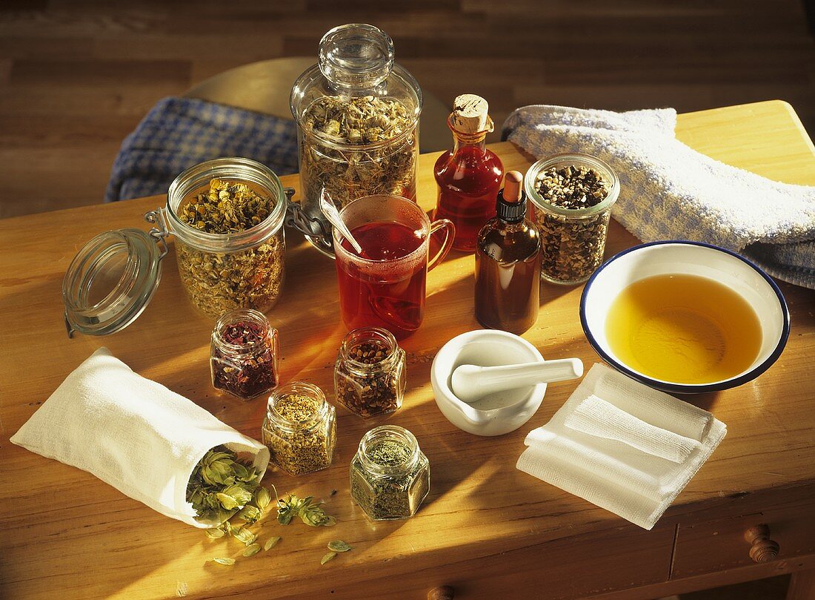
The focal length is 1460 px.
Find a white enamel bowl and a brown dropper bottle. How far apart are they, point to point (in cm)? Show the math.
White enamel bowl: at (686, 265), depth: about 119.8 cm
Brown dropper bottle: at (507, 264), depth: about 115.7 cm
Difference in the image plane: about 15.0 cm
Depth difference = 119.8 - 115.7 = 4.1 cm
Total distance = sqrt(difference in the image plane^2 + depth difference^2) = sqrt(15.0^2 + 4.1^2) = 15.6 cm
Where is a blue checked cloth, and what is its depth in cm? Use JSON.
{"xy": [197, 144], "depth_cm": 161.3}
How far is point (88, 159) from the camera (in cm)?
205.8
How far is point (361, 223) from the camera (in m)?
1.19
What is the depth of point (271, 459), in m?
1.12
